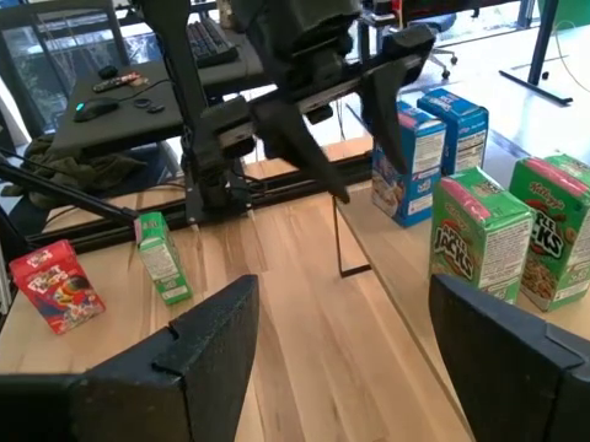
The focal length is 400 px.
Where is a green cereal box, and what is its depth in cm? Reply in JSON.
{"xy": [482, 220], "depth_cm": 27.6}
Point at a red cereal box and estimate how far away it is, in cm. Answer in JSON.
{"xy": [51, 278], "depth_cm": 54.2}
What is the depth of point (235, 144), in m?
0.30
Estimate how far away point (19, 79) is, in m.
1.57
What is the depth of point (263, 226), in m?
0.74
